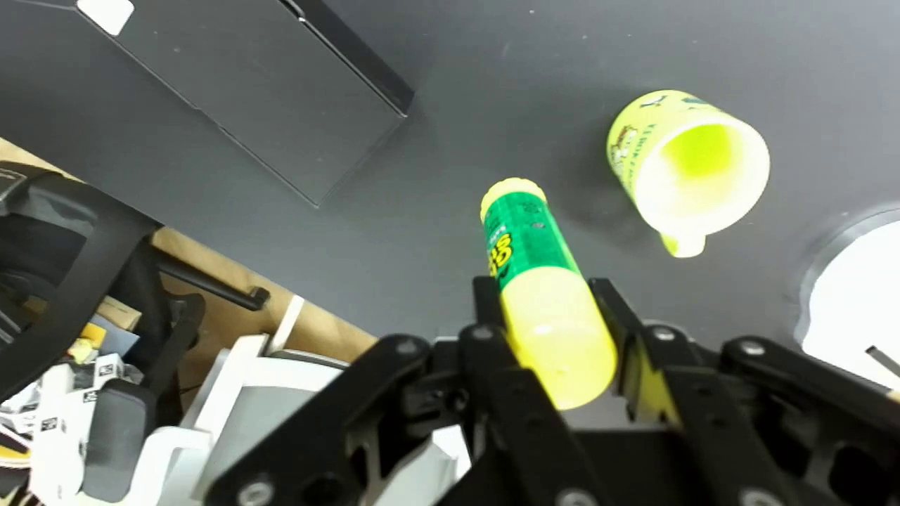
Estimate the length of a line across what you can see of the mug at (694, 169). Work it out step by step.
True size ≈ 12.0 cm
Opposite edges: (635, 100), (737, 220)
Size in pixels = √((737 - 635)² + (220 - 100)²) = 157 px
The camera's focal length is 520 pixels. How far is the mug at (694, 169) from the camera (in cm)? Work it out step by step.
Depth = focal length × true size / size in pixels = 520 × 12.0 / 157 = 39.7 cm
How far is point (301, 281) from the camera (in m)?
0.517
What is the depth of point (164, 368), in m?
0.897
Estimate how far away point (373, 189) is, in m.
0.466
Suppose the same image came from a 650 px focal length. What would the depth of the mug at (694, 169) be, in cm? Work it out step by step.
Depth = focal length × true size / size in pixels = 650 × 12.0 / 157 = 49.7 cm
